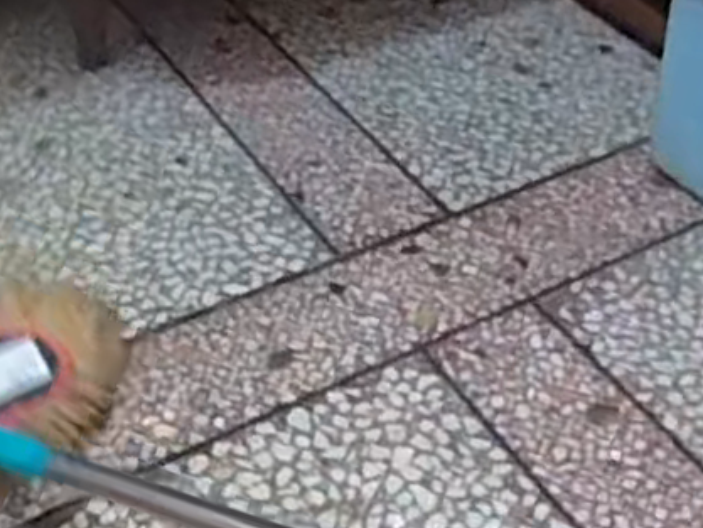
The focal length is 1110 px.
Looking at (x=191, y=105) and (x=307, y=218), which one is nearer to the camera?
(x=307, y=218)

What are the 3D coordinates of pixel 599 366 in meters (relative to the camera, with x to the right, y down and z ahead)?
(0.238, 0.098, 1.049)

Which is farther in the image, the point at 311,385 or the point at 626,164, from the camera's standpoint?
the point at 626,164

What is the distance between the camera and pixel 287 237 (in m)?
1.178

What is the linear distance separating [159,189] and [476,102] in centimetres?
41.4

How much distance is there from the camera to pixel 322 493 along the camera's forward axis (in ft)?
3.084

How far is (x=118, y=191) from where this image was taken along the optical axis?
1.231m

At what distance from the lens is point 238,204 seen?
4.005 ft

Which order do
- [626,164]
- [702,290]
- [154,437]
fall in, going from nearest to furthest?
1. [154,437]
2. [702,290]
3. [626,164]

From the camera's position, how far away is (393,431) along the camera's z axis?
0.991 metres

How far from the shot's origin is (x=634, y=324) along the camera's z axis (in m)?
1.094

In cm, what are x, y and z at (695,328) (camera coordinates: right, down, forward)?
(34.5, 6.4, 109.2)

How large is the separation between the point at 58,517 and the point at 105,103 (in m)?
0.595

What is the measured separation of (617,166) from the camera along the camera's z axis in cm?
128.6

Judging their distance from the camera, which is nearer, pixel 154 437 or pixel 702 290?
pixel 154 437

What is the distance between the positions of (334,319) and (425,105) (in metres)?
0.395

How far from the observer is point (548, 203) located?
1233mm

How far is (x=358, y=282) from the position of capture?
1.130 meters

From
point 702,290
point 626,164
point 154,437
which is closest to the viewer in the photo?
point 154,437

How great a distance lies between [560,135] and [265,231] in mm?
395

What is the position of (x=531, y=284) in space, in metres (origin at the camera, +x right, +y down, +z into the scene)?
(0.187, 0.021, 1.136)

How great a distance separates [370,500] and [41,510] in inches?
10.53

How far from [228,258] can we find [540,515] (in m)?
0.426
